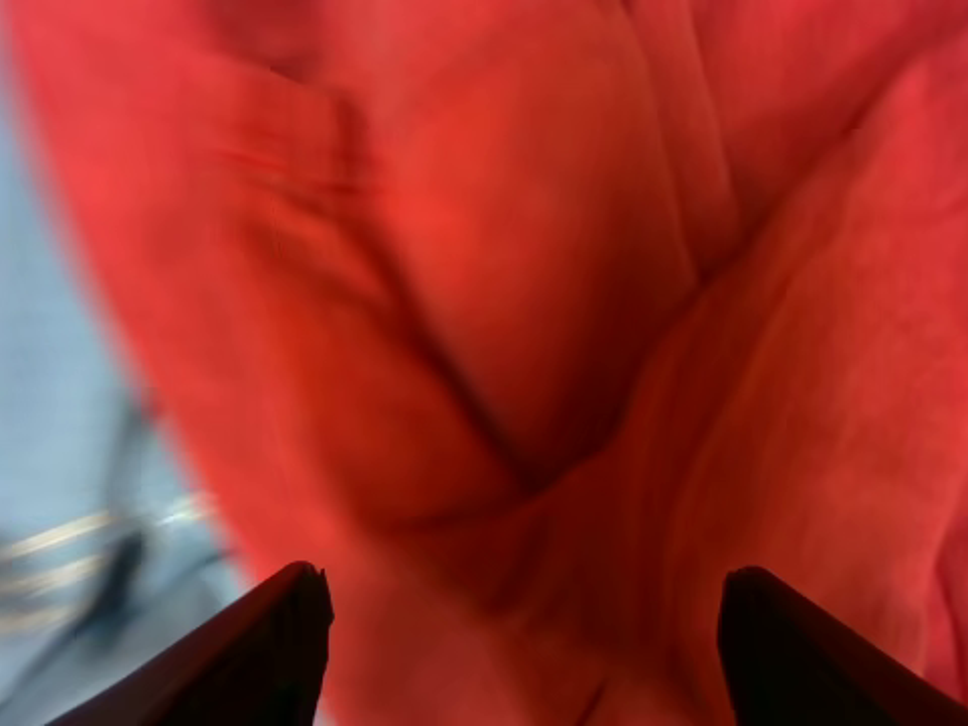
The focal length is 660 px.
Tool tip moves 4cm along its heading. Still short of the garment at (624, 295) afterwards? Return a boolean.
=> true
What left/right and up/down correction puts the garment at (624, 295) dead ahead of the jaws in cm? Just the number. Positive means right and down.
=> (2, -2)
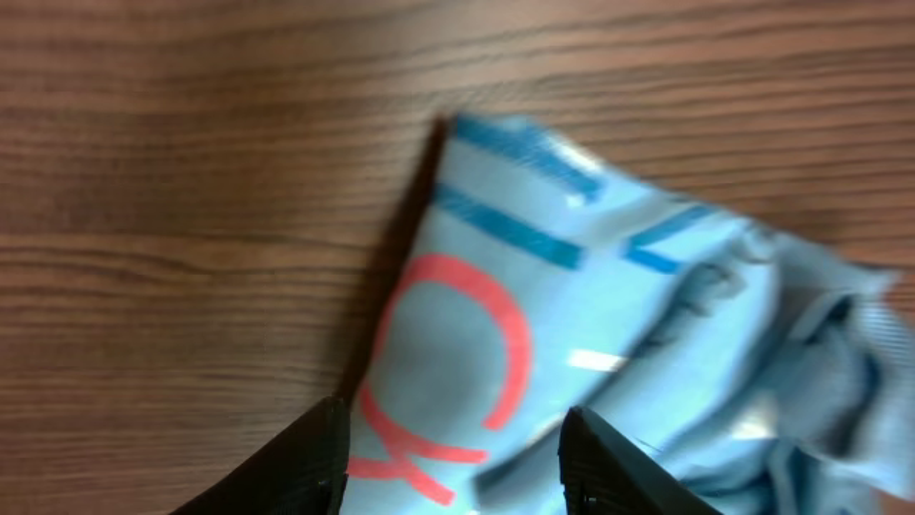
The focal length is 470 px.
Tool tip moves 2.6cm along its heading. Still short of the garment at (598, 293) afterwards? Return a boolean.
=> true
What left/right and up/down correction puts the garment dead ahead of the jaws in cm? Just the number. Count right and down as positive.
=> (4, 0)
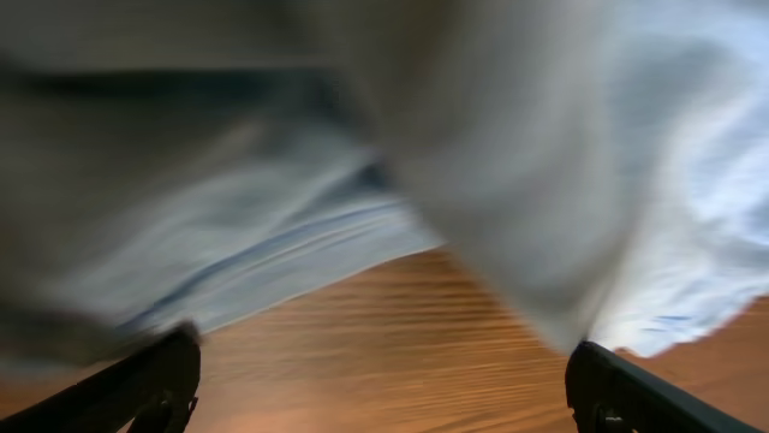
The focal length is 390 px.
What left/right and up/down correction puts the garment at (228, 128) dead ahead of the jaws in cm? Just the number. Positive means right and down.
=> (-3, -6)
